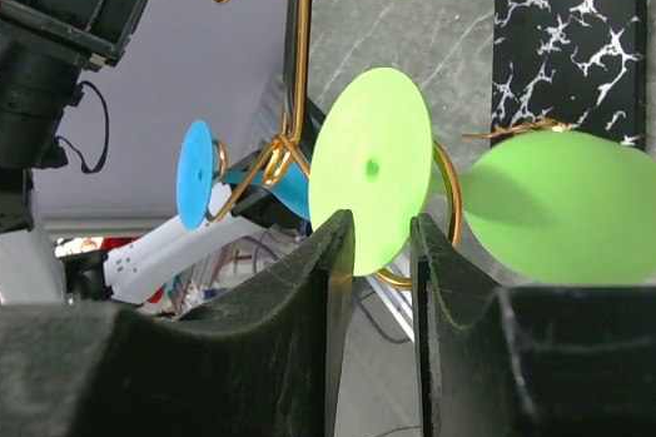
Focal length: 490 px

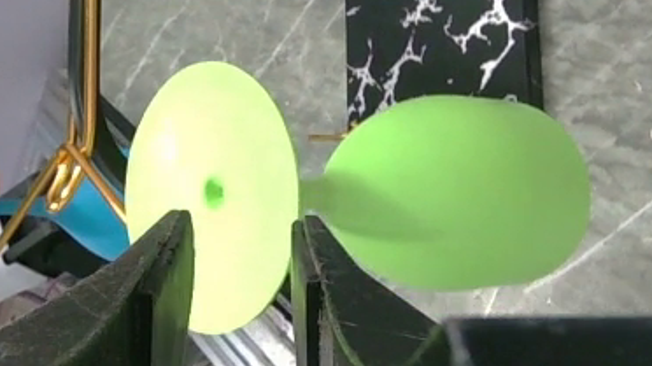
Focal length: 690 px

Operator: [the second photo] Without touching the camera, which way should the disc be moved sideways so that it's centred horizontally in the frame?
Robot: right
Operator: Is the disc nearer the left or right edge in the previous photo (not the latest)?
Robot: left
